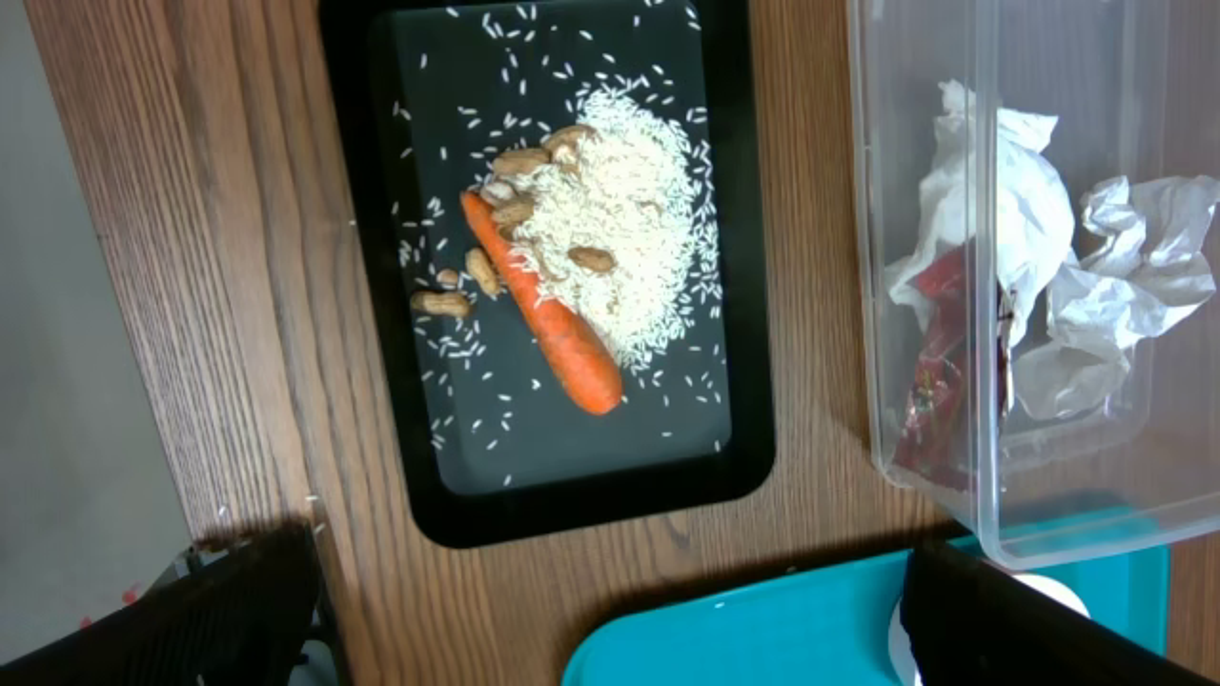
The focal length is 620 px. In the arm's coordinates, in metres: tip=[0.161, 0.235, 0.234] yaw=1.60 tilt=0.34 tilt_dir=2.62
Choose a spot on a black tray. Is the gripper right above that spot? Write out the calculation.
Black tray: at (675, 454)
Spot straight below the gripper: (528, 335)
Error right in the image ≈ 0.083 m
Error up in the image ≈ -0.071 m
Image right, in the arm's axes = (cos(yaw), sin(yaw)) = (cos(1.60), sin(1.60)) = (-0.029, 1.000)
Image up, in the arm's axes = (-sin(yaw), cos(yaw)) = (-1.000, -0.029)
Move = error right × image right + error up × image up = 0.083 × (-0.029, 1.000) + (-0.071) × (-1.000, -0.029) = (0.069, 0.085) m
New position = tip + move = (0.161, 0.235) + (0.069, 0.085) = (0.230, 0.320) m
Distance to move = √(0.069² + 0.085²) = 0.109 m
Lined up (within 0.02 m)? 0.109 ≥ 0.02, so no
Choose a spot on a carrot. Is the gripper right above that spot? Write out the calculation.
Carrot: at (582, 364)
Spot straight below the gripper: (528, 335)
Error right in the image ≈ 0.026 m
Error up in the image ≈ -0.013 m
Image right, in the arm's axes = (cos(yaw), sin(yaw)) = (cos(1.60), sin(1.60)) = (-0.029, 1.000)
Image up, in the arm's axes = (-sin(yaw), cos(yaw)) = (-1.000, -0.029)
Move = error right × image right + error up × image up = 0.026 × (-0.029, 1.000) + (-0.013) × (-1.000, -0.029) = (0.012, 0.026) m
New position = tip + move = (0.161, 0.235) + (0.012, 0.026) = (0.173, 0.261) m
Distance to move = √(0.012² + 0.026²) = 0.029 m
Lined up (within 0.02 m)? 0.029 ≥ 0.02, so no
